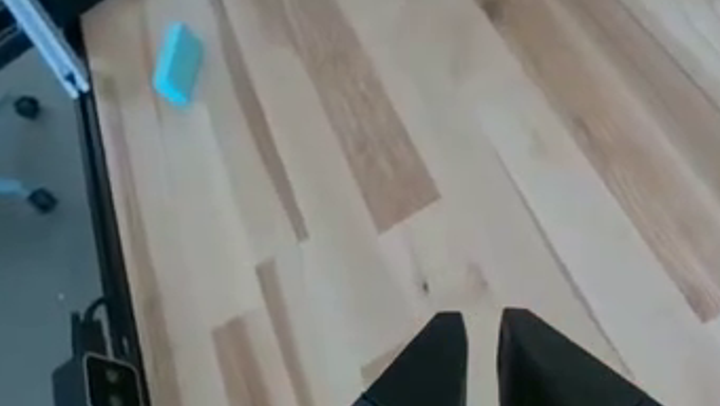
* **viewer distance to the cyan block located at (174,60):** 576 mm
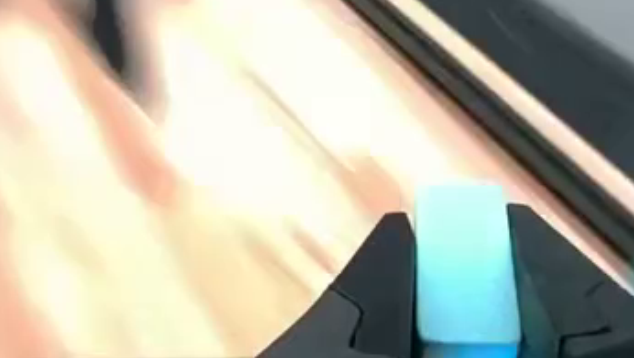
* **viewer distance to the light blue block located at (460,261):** 86 mm
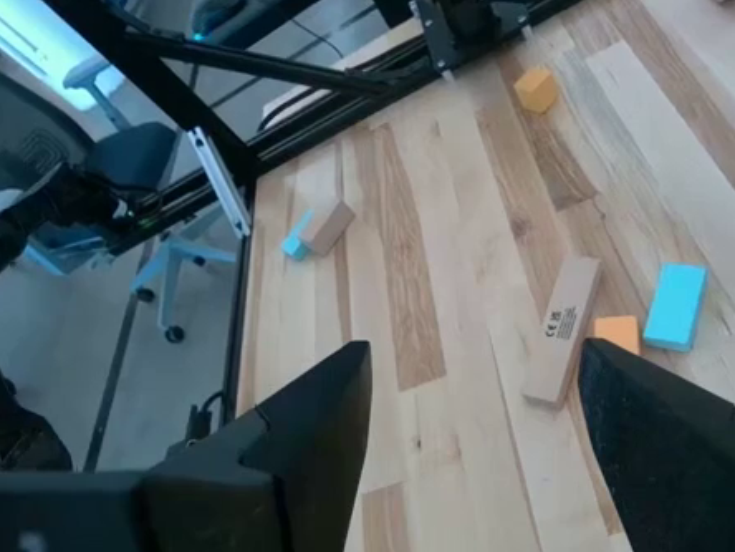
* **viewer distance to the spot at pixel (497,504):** 367 mm
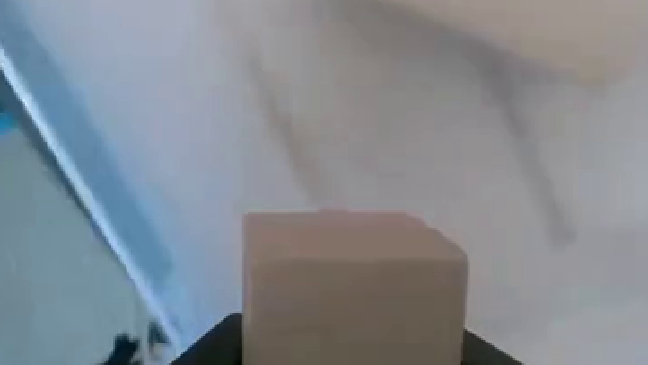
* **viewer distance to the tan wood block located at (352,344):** 76 mm
